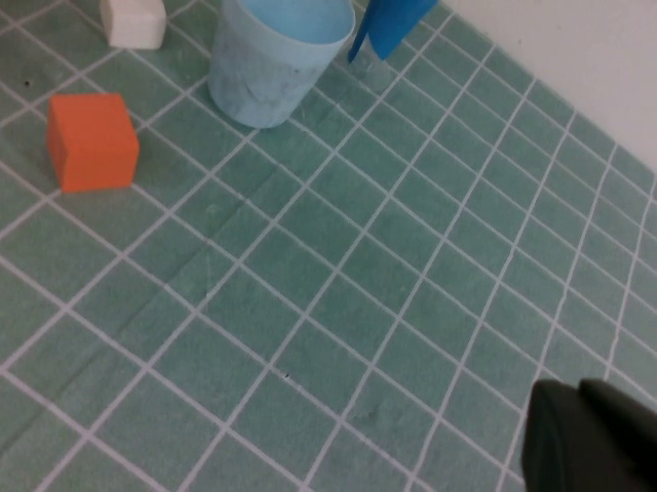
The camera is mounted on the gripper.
how far between pixel 451,195 and pixel 353,166
Answer in inches. -> 3.2
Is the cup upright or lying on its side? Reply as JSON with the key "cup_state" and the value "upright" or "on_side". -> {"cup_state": "upright"}
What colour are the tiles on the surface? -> The tiles are green.
Quick one: depth of pixel 557,78, in inches? -> 23.0
How far from pixel 437,408 is the light blue cup seen at 274,56, in inches? -> 8.7
Relative to the camera, is pixel 437,408 nearer than pixel 451,195? Write 1 for yes and 0 for no. -> 1
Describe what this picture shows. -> A tiled surface holds a cup, an orange block, a whitish block and a blue object partly out of view, with part of a dark gripper in the bottom right corner.
